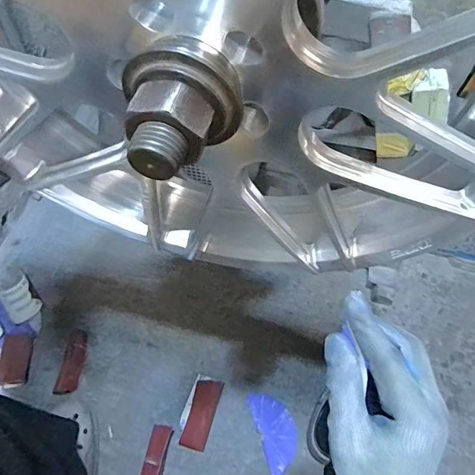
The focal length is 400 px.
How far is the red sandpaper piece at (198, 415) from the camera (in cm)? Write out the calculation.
Opposite edges: (211, 379), (190, 449)
Real size: about 14.3 cm
Size in the image = sqrt((211 - 190)^2 + (449 - 379)^2) = 73 px
Distance = focal length * real size / size in the image = 400 * 14.3 / 73 = 78.4 cm
